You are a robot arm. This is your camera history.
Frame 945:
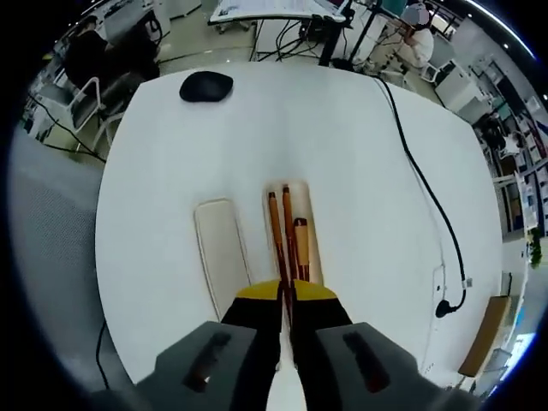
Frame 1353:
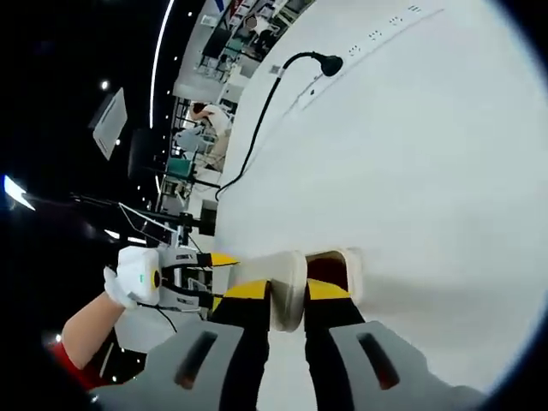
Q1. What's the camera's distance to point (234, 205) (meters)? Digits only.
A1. 0.48

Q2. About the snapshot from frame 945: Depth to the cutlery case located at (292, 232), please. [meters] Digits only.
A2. 0.20

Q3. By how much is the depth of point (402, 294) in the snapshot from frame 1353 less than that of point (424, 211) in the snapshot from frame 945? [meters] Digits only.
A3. 0.14

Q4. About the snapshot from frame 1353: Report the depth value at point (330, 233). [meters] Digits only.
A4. 0.19

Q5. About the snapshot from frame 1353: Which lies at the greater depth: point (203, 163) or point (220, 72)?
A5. point (220, 72)

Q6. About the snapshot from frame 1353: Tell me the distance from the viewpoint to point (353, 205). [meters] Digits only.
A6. 0.17

